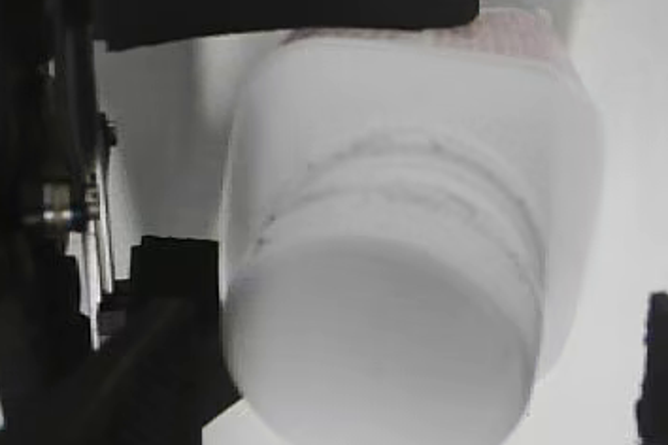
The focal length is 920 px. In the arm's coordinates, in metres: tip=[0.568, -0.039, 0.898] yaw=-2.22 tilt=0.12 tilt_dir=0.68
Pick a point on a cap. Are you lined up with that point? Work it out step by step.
Cap: pixel (382, 357)
Spot straight below the gripper: (423, 365)
Gap right in the image: about -0.005 m
Gap up in the image: about 0.005 m
Image right, in the arm's axes = (cos(yaw), sin(yaw)) = (cos(-2.22), sin(-2.22)) = (-0.605, -0.797)
Image up, in the arm's axes = (-sin(yaw), cos(yaw)) = (0.797, -0.605)
Move = gap right * image right + gap up * image up = -0.005 * (-0.605, -0.797) + 0.005 * (0.797, -0.605) = (0.007, 0.001) m
Goal = tip + move = (0.568, -0.039) + (0.007, 0.001) = (0.575, -0.038) m
Length of the move = sqrt(0.007^2 + 0.001^2) = 0.007 m
Lined up (within 0.02 m)? 0.007 < 0.02, so yes
